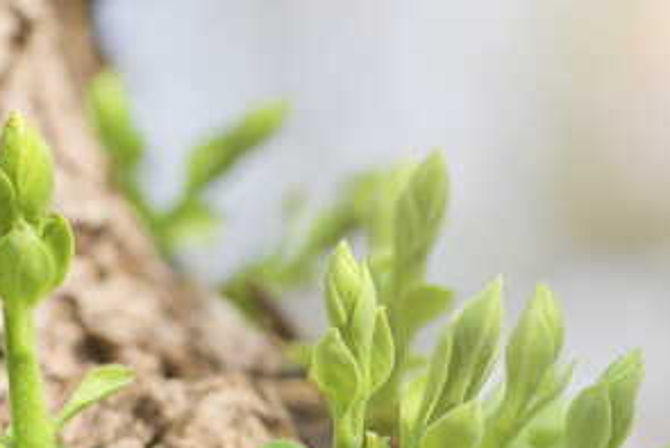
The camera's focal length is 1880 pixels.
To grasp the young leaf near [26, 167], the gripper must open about 0.6 centimetres.
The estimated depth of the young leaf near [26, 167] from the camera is 22.5 centimetres.
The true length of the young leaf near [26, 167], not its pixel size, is 1.3 centimetres.
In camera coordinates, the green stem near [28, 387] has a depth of 23.6 centimetres.
